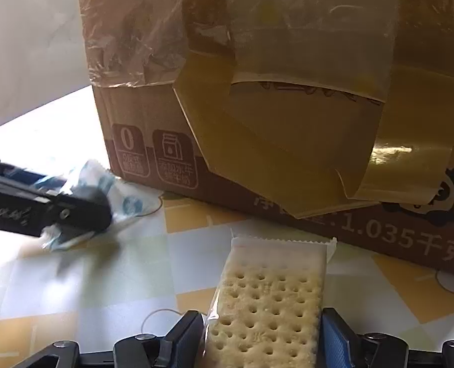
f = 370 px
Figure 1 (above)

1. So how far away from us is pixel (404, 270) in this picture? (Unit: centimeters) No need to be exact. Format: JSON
{"answer_cm": 18}
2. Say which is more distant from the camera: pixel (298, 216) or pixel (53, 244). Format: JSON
{"answer": "pixel (53, 244)"}
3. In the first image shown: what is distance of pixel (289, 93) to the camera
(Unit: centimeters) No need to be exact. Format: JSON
{"answer_cm": 17}
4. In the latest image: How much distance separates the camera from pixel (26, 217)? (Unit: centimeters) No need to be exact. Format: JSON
{"answer_cm": 17}
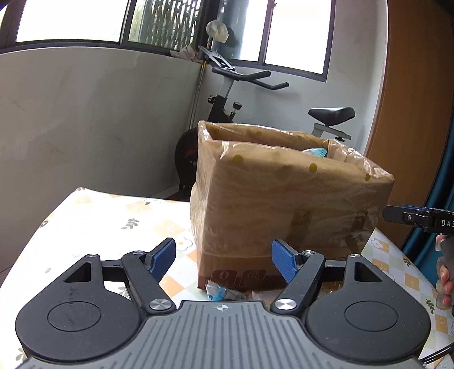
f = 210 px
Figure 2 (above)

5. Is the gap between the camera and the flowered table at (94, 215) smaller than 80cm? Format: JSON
{"answer": true}
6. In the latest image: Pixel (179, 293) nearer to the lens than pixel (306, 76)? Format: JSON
{"answer": true}
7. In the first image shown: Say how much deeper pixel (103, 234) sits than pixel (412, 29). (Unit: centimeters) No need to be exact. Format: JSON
{"answer_cm": 11}
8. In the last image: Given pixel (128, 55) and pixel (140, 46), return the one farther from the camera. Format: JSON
{"answer": "pixel (140, 46)"}
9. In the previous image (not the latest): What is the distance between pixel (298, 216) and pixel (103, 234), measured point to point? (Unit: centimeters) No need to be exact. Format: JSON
{"answer_cm": 15}
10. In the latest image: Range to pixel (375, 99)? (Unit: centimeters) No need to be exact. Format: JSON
{"answer_cm": 83}
